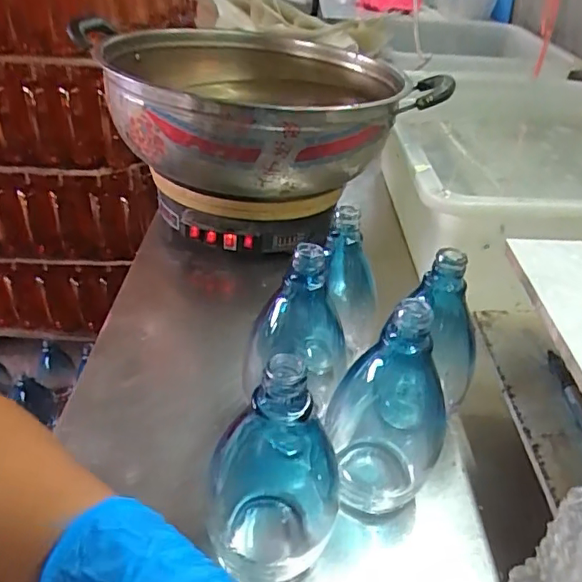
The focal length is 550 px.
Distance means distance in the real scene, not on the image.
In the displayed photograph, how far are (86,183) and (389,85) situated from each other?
0.737 meters

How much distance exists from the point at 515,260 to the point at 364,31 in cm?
89.6

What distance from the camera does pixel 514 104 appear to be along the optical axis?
0.913m

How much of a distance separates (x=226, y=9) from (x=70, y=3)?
293 millimetres

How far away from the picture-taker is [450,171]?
718 mm

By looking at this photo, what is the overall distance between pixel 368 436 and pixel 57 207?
1.043 m

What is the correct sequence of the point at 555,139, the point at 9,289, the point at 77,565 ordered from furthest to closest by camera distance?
the point at 9,289 → the point at 555,139 → the point at 77,565

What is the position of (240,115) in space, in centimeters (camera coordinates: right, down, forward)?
(-4.5, -15.5, 48.7)

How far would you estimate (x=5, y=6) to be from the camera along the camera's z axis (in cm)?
100.5

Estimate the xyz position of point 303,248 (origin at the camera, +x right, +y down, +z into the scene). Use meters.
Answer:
(0.008, -0.028, 0.363)

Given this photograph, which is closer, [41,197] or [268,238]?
[268,238]

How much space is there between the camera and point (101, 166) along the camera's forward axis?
1.176 meters

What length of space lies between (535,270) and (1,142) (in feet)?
3.818

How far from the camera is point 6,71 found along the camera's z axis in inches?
45.87

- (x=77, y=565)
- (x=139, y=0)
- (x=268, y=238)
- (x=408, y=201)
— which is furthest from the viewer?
(x=139, y=0)

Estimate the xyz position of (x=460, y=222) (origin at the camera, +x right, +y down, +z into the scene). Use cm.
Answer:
(15.0, -6.1, 48.7)

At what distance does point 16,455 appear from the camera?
253 mm

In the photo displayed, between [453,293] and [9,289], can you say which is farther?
[9,289]

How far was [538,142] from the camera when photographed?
0.799 metres

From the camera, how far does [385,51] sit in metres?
1.236

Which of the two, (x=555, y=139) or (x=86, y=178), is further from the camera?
(x=86, y=178)

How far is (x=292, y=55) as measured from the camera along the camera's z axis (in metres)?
0.807

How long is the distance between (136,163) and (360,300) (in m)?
0.835
